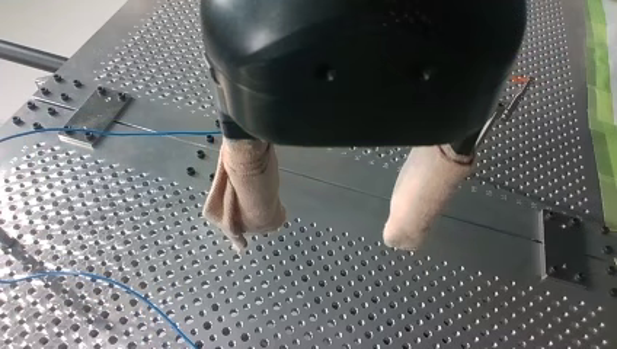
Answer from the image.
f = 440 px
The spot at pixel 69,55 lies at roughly 161.8 centimeters from the camera.
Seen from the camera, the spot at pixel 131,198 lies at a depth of 52.6 centimeters.
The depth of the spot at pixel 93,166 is 54.8 centimeters.
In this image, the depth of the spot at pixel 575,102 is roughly 72.0 centimeters.
